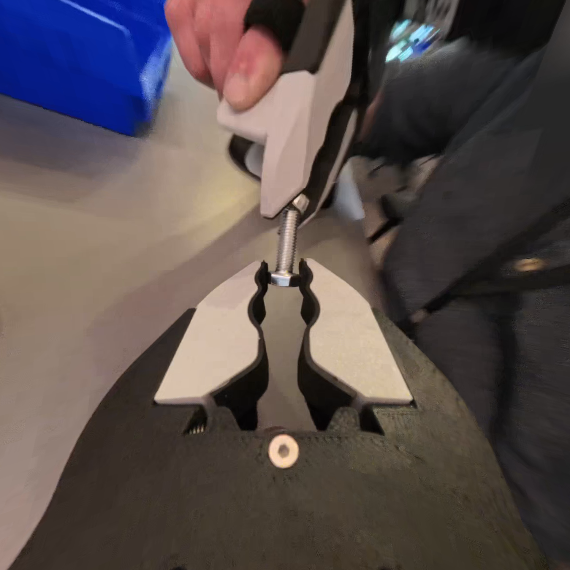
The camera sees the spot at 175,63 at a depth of 41.4 centimeters.
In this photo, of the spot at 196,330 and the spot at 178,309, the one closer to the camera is the spot at 196,330.
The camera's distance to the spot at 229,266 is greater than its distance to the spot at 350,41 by 14.4 centimeters.
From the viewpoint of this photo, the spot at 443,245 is 25.8 centimeters away.
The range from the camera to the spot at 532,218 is 20.8 centimeters.
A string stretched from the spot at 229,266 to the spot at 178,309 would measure 7.0 centimeters.
